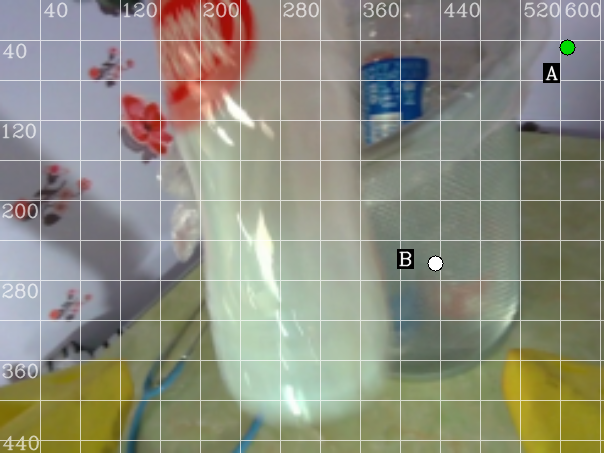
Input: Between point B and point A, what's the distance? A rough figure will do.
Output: Best guess: 40 cm.
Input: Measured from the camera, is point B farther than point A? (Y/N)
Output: N
